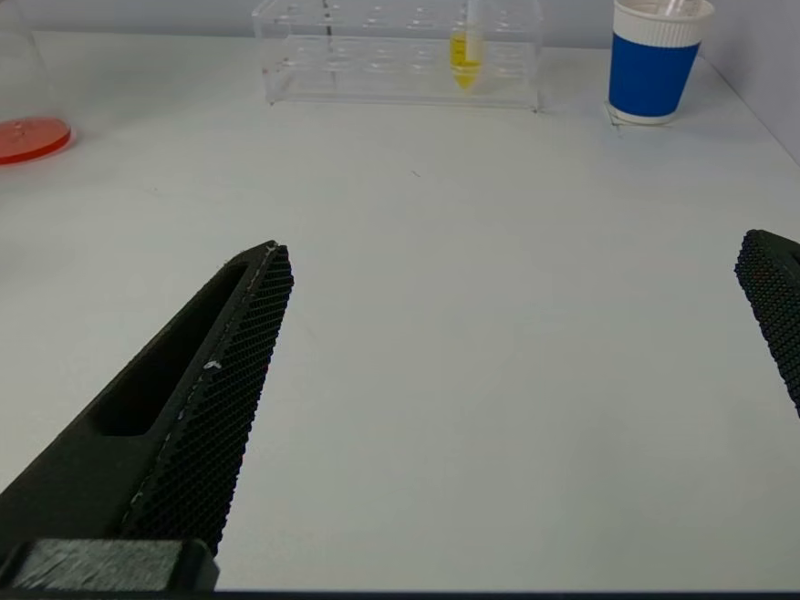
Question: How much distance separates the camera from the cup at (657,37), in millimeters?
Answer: 450

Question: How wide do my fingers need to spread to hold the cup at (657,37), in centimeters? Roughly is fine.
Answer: 6

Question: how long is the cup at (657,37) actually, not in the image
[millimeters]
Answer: 89

